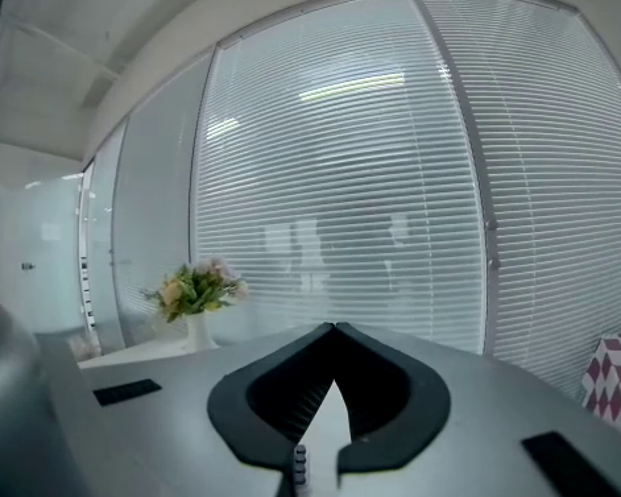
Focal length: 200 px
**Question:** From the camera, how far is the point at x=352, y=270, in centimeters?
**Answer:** Close to 55.6 centimeters.

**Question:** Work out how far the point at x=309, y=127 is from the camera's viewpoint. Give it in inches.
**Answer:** 22.5 inches or so.

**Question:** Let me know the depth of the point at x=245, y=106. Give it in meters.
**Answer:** 0.671 meters.

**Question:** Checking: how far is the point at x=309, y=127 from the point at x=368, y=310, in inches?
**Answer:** Just about 23.5 inches.

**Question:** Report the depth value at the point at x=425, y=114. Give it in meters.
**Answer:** The camera is 0.426 meters from the point at x=425, y=114.

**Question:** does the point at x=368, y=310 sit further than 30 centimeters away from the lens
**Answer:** yes

